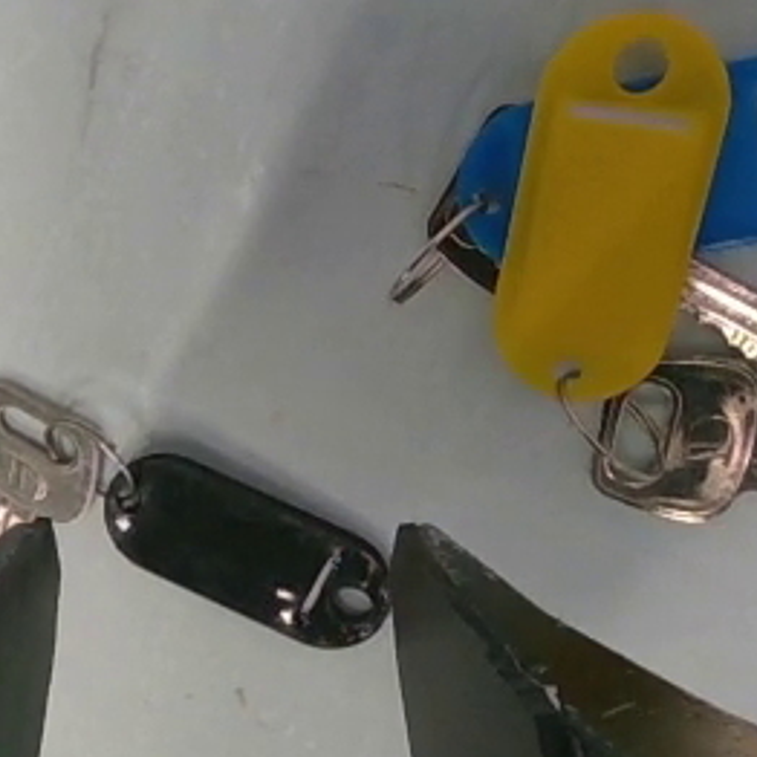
In this photo, with respect to the yellow-headed key at <634, 102>, does the silver key at <36, 472> appear left or right? left
To be placed on the silver key at <36, 472>, does the yellow-headed key at <634, 102> have to go down or up in the frame? down
Is the yellow-headed key at <634, 102> small enough across to fit between gripper fingers set to 5 centimeters? Reply YES or NO. YES
